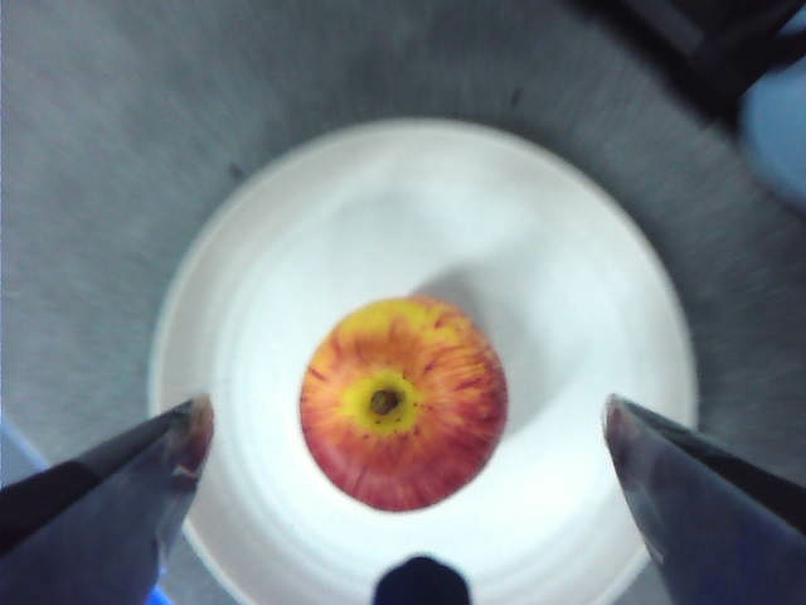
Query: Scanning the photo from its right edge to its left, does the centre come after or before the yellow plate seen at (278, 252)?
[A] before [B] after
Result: [A] before
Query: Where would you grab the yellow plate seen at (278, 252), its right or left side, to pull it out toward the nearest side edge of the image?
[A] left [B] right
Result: [A] left
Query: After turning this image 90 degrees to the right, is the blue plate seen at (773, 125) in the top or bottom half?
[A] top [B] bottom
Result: [B] bottom
